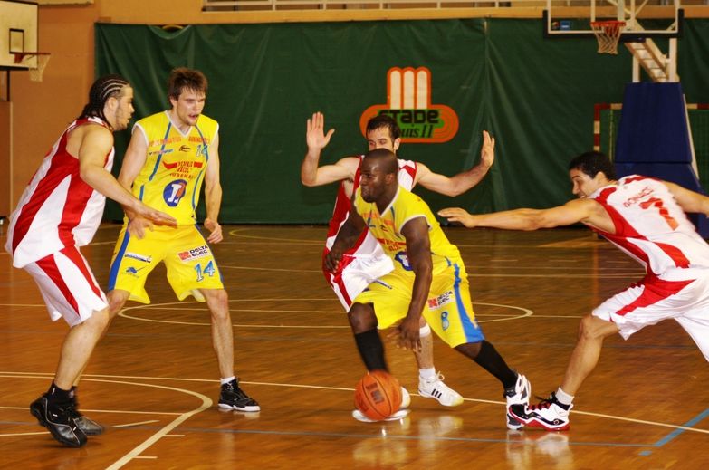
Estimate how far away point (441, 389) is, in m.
14.645
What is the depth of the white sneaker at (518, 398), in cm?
1387.0
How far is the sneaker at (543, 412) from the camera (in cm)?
1372.0
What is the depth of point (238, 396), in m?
14.873
